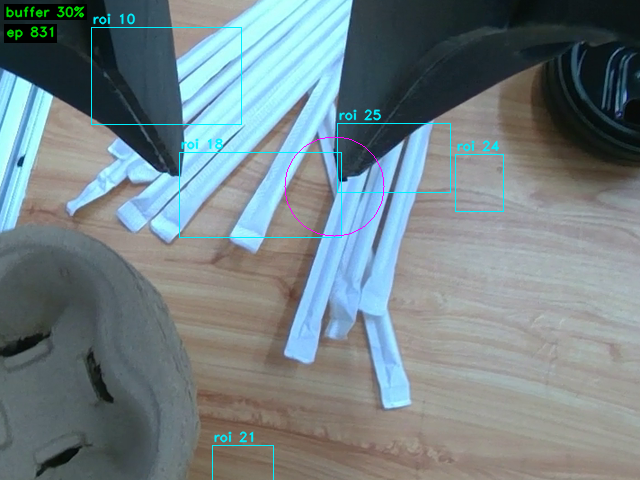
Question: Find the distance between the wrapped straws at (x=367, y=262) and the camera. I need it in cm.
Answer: 28.8

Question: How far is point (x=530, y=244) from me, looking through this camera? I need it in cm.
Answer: 30.8

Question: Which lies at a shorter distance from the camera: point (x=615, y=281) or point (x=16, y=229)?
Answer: point (x=16, y=229)

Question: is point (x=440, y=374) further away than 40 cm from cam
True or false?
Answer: false

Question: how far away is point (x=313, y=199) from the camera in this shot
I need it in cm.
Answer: 29.6

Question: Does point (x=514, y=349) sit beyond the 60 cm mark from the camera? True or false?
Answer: false

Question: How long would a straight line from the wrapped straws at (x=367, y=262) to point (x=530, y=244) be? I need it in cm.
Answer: 8.7

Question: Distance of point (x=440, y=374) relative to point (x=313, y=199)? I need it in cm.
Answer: 10.5

